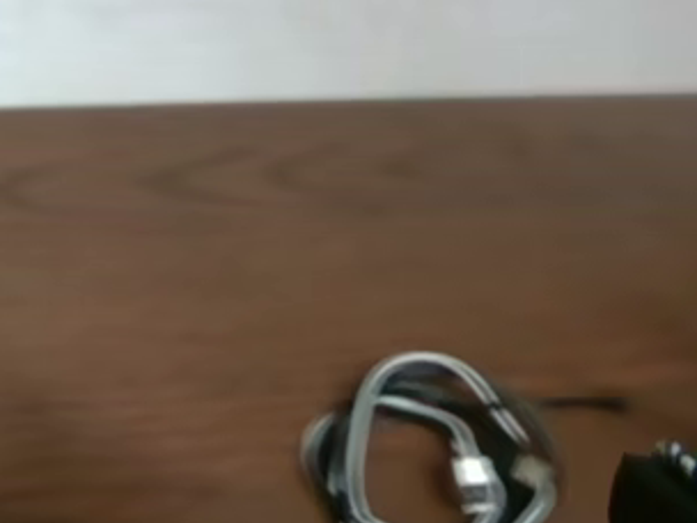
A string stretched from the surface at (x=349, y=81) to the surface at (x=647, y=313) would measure 31.7 centimetres.
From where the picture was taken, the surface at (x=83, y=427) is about 37.8 centimetres away.
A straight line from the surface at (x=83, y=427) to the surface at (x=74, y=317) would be 7.5 centimetres long.
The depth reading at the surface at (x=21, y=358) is 39.7 centimetres.
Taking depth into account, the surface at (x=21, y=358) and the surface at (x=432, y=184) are 35.6 centimetres apart.
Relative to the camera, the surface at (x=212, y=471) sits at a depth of 38.0 centimetres.
